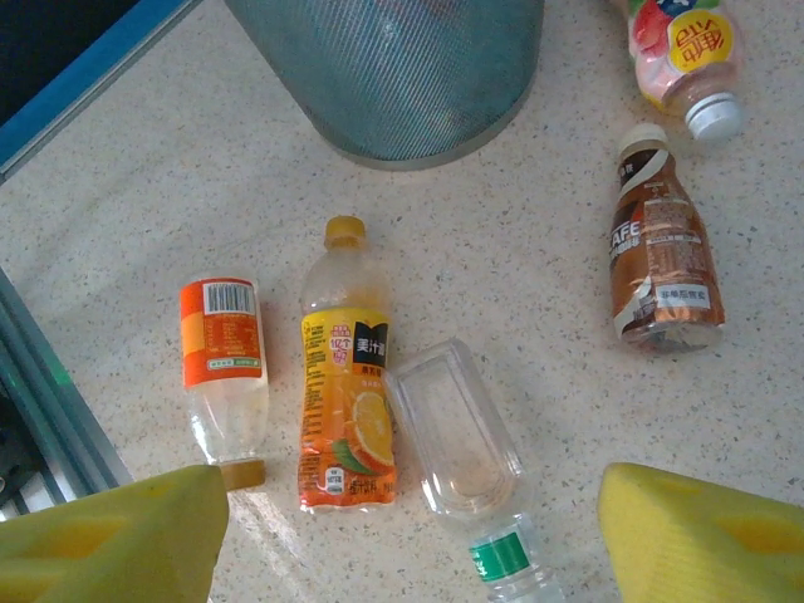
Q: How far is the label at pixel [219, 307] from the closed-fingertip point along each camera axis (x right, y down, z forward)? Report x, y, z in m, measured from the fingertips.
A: -0.132, -0.034, 0.255
